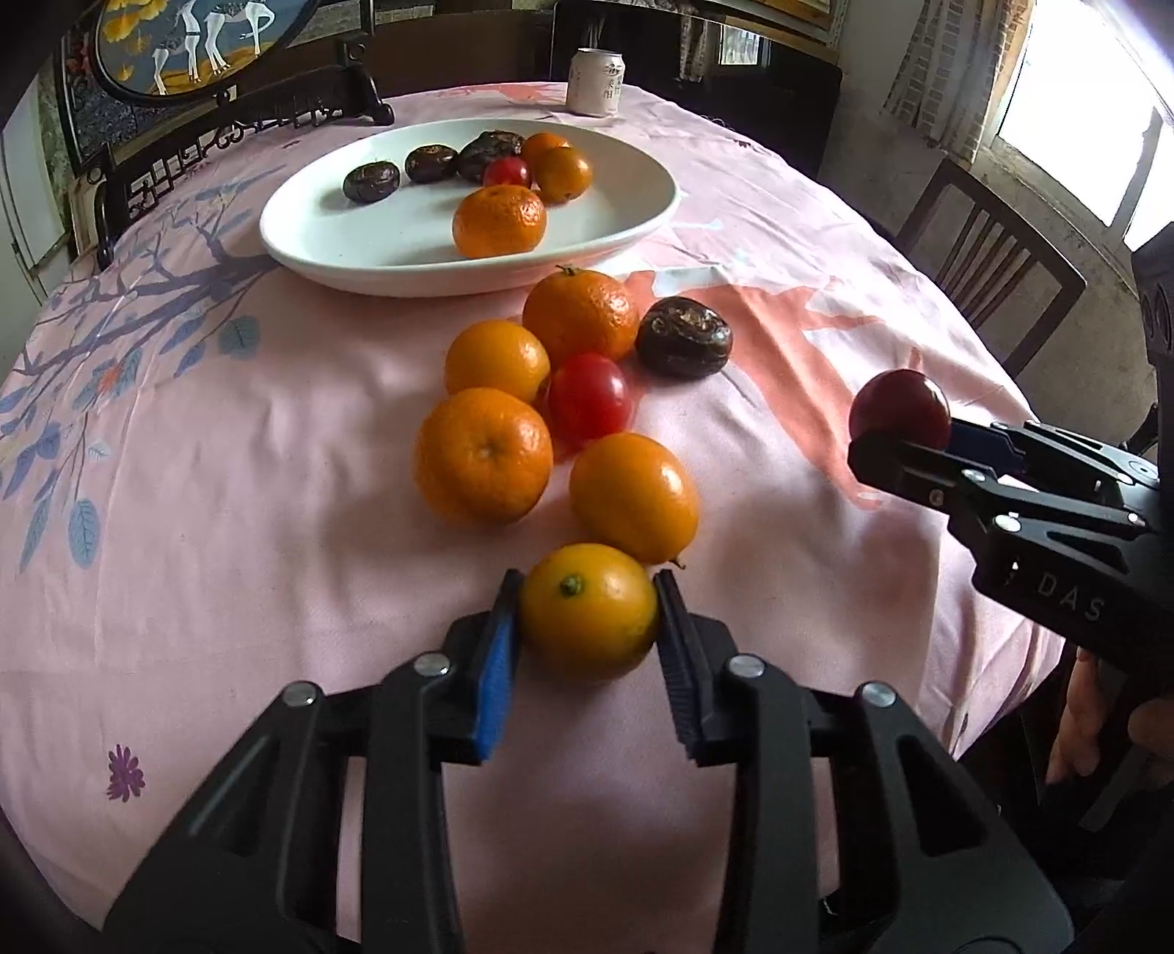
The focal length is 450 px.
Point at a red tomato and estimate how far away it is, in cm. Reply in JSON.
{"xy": [588, 402], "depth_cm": 14.3}
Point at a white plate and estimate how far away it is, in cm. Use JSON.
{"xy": [393, 246], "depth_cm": 21.0}
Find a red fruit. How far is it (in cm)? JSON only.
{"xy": [507, 170], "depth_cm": 22.4}
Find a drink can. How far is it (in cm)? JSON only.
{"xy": [593, 100], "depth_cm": 40.2}
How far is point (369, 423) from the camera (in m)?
0.154
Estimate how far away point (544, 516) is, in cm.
14.2
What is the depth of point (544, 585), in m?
0.101
